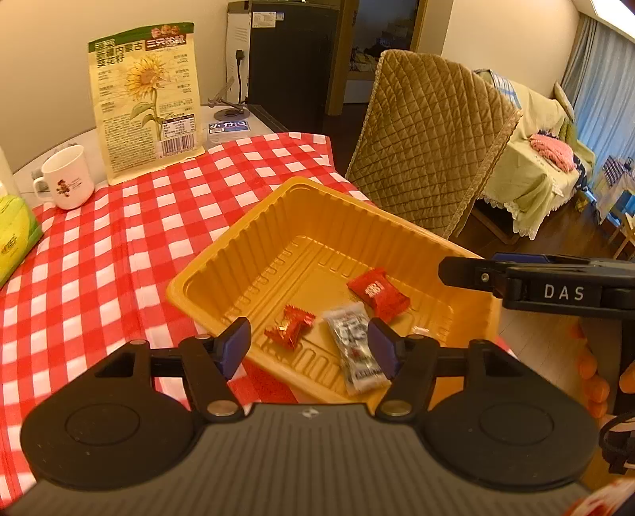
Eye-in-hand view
What's the depth to the point at (156, 280) (centimeters)? Roughly is fine. Write numbers in words.
thirty-one centimetres
Depth to the point at (259, 264), please. [centimeters] Roughly is fine. Write numbers in words.
thirty-two centimetres
Estimate the camera's range to the point at (115, 116). [centimeters] Roughly is fine. Write numbers in words.
thirty-eight centimetres
Depth estimate for the point at (214, 252), please. [centimeters] Roughly is fine. Write numbers in words.
twenty-six centimetres
Can you measure the point at (343, 29) to the point at (115, 116) (centimeters)? Roughly is fine. Write numbers in words.
two hundred forty-five centimetres
